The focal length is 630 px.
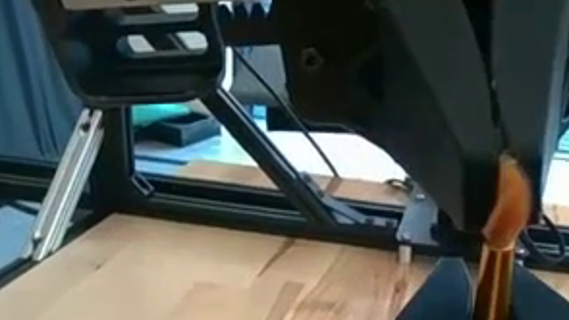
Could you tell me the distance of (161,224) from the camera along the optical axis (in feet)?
2.186

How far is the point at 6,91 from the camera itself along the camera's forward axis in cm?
293.7

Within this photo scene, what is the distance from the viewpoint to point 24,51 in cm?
299.4

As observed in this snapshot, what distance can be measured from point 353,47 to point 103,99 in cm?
6.8

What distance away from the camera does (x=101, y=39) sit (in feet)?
0.522

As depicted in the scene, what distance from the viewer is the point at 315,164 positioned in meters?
0.832

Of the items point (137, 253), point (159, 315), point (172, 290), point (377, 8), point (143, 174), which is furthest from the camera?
point (143, 174)

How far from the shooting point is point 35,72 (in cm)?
306.4

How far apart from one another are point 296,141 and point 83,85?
753mm

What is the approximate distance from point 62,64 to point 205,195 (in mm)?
554

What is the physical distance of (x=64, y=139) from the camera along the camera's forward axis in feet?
10.668

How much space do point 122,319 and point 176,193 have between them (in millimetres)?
221

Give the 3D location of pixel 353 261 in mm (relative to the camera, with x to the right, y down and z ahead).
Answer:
(67, 96, 589)

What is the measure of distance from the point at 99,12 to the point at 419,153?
96 millimetres

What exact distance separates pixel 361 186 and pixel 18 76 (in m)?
2.555

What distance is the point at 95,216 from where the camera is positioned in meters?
0.686

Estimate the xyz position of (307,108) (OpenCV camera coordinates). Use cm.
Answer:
(0.5, -1.1, 13.4)

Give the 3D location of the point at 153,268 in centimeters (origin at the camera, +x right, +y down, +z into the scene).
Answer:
(-11.0, 9.5, 58.0)

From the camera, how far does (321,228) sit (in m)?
0.628

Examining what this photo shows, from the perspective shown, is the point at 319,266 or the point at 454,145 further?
the point at 319,266

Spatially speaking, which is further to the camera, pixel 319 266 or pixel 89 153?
pixel 89 153

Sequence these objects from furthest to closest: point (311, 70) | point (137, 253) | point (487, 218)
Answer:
point (137, 253) → point (311, 70) → point (487, 218)

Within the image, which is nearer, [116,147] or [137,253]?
[137,253]
